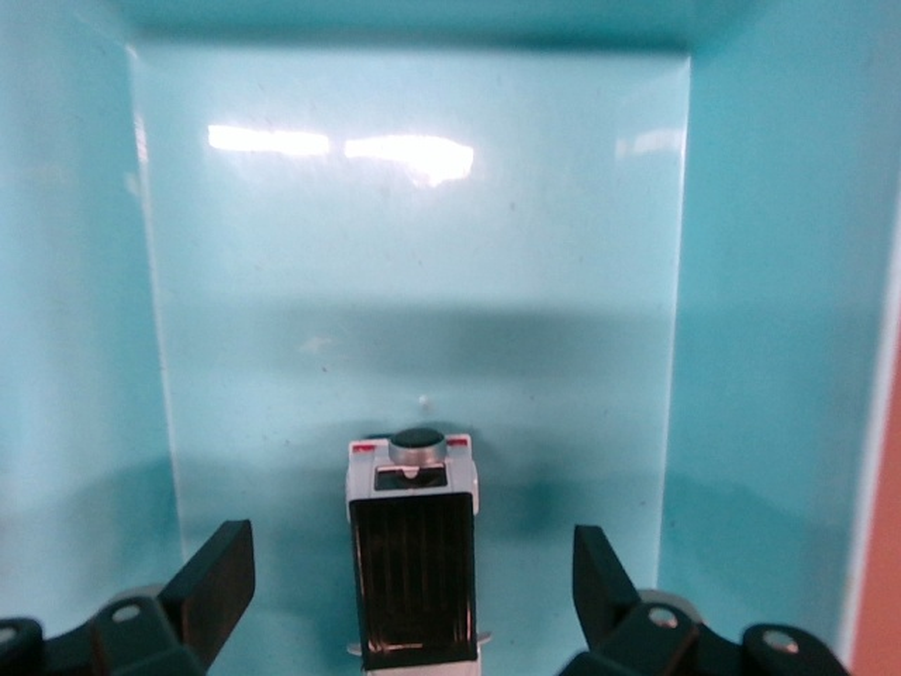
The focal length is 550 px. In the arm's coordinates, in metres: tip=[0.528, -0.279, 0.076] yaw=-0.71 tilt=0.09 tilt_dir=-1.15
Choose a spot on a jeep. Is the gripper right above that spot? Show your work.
Jeep: at (413, 565)
Going straight down, the gripper lands at: (416, 503)
Gap right in the image ≈ -0.001 m
Gap up in the image ≈ -0.023 m
Image right, in the arm's axes = (cos(yaw), sin(yaw)) = (cos(-0.71), sin(-0.71)) = (0.758, -0.652)
Image up, in the arm's axes = (-sin(yaw), cos(yaw)) = (0.652, 0.758)
Move = gap right × image right + gap up × image up = -0.001 × (0.758, -0.652) + (-0.023) × (0.652, 0.758) = (-0.016, -0.017) m
New position = tip + move = (0.528, -0.279) + (-0.016, -0.017) = (0.512, -0.296) m
Distance to move = √((-0.016)² + (-0.017)²) = 0.023 m
Lined up (within 0.02 m)? 0.023 ≥ 0.02, so no
